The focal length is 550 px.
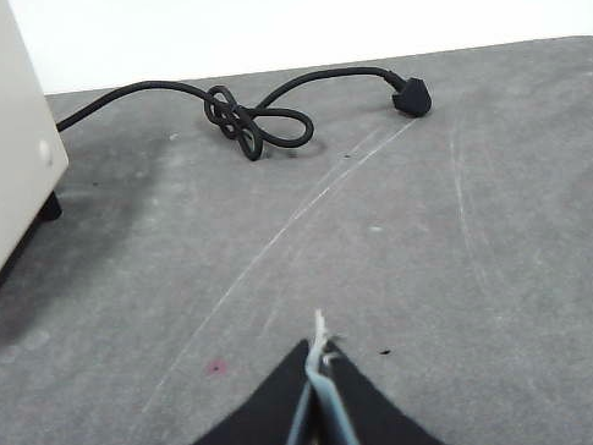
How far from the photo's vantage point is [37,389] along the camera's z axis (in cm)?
29.2

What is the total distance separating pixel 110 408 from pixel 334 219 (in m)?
0.201

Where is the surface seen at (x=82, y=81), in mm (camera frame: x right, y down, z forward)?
(-276, -182, 737)

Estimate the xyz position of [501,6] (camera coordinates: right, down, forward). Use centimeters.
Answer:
(25.7, -27.0, 69.6)

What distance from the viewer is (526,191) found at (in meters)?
0.407

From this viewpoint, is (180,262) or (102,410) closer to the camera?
(102,410)

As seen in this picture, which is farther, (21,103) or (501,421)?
(21,103)

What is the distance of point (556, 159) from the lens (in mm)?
443

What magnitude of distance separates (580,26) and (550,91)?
0.683 feet

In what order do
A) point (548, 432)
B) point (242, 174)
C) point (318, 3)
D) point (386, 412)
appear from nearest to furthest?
point (386, 412) → point (548, 432) → point (242, 174) → point (318, 3)

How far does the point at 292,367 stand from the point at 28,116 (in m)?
0.357

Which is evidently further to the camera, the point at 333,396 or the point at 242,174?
the point at 242,174

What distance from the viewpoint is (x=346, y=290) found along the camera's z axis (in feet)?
1.094

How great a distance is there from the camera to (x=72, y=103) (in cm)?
70.5

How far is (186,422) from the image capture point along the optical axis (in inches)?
10.31

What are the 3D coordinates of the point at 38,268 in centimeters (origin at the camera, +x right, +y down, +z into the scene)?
(-17.9, 3.2, 39.1)

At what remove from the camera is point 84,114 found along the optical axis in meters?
0.504

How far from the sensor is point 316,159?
0.497 meters

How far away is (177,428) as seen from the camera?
0.260m

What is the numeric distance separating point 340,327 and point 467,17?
54.4 cm

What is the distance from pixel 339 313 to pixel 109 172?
0.298 meters

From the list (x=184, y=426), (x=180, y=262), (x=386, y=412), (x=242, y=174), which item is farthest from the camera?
(x=242, y=174)

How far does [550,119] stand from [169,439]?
17.34 inches
